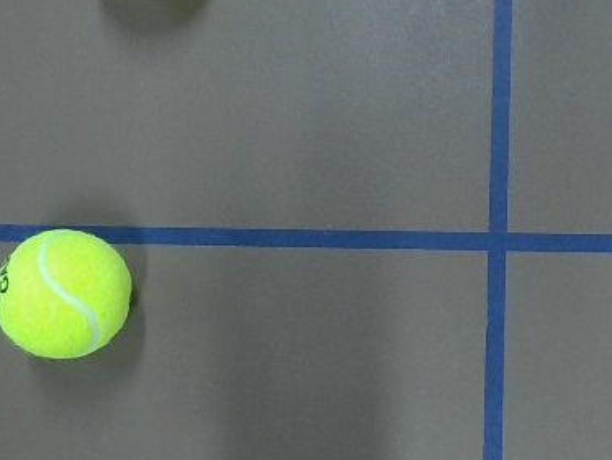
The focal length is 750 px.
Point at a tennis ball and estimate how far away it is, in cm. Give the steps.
Location: (61, 288)
Endpoints: (61, 230), (61, 357)
Size in pixels = 357 - 230 = 127 px
Real size ≈ 6.5 cm
Distance = focal length * real size / size in pixels = 750 * 6.5 / 127 = 38.4 cm
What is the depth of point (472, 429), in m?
0.41
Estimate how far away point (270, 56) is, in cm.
43.5
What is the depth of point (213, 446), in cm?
42.0
